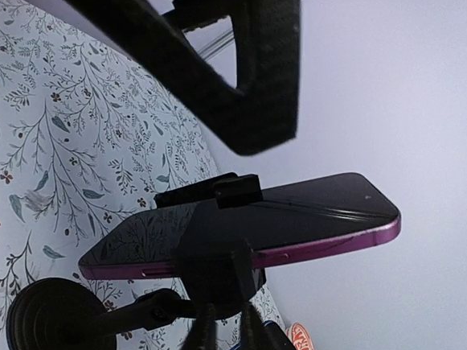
With the camera's leftward direction counted as positive, is the sideways correction the gripper needs to line up with the purple phone at (337, 214) positive or negative? Negative
Because of the purple phone at (337, 214), which side of the frame is the risky lane, left or right? Right
